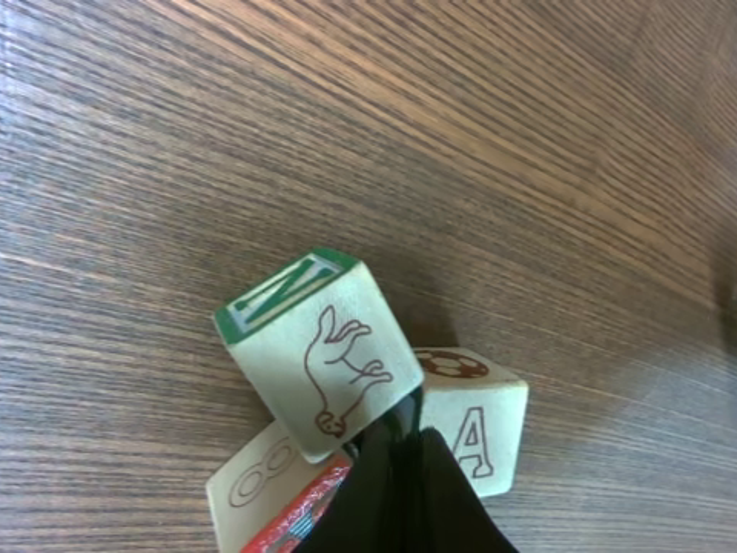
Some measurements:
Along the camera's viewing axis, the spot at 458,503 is 0.064 meters out.
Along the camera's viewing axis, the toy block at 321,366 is 0.095 meters out.
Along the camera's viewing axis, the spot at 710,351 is 0.194 meters out.
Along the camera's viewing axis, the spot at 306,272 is 0.107 meters out.
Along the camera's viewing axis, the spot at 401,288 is 0.133 meters out.
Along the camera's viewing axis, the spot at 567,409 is 0.166 meters out.
